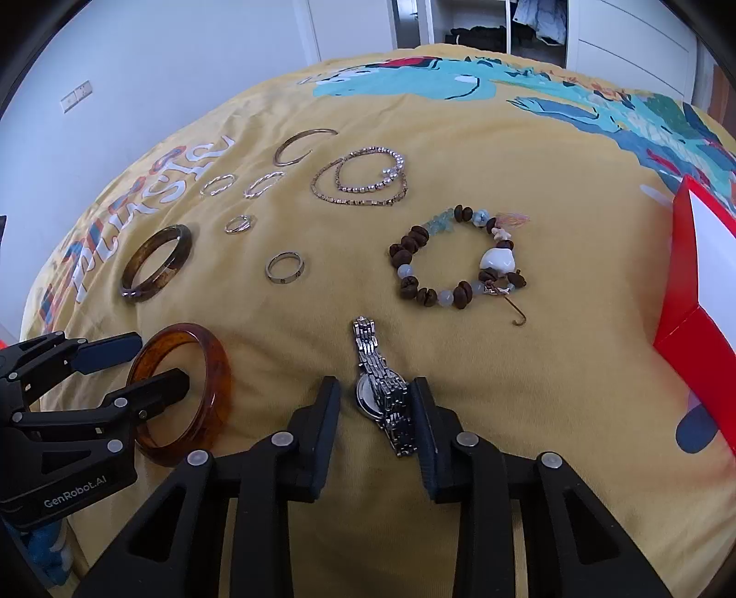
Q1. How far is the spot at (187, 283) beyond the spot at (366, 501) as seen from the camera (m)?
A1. The spot at (187, 283) sits 0.067m further back.

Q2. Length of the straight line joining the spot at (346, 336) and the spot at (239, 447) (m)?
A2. That's roughly 0.065m.

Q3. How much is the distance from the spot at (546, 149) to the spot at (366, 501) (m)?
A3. The distance is about 0.279m.

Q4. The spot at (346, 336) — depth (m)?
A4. 0.118m, roughly.

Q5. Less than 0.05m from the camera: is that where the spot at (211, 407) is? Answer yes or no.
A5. No.

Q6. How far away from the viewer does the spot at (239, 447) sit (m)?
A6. The spot at (239, 447) sits about 0.095m away.

